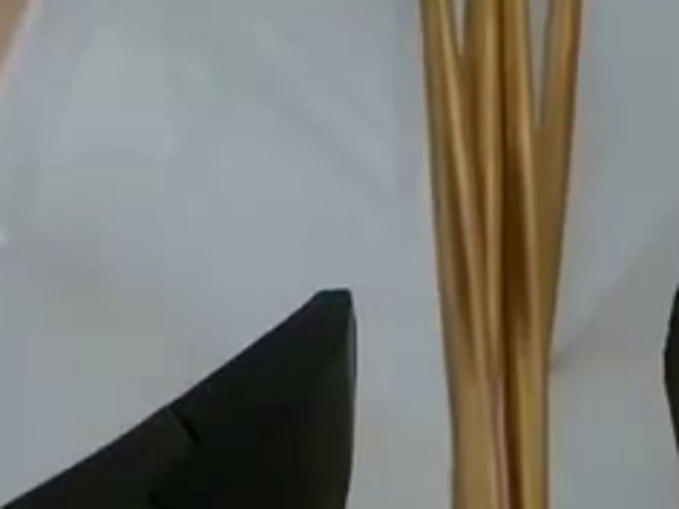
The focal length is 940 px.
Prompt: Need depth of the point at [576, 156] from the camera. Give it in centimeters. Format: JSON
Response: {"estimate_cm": 19.8}

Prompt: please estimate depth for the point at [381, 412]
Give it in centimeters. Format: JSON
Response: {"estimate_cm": 23.4}

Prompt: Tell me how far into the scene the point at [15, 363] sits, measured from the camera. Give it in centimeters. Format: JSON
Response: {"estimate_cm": 22.4}

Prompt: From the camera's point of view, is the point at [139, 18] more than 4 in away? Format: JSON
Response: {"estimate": true}

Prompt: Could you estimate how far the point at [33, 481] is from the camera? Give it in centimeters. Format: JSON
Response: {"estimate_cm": 24.2}

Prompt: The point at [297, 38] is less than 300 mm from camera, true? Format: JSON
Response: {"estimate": true}

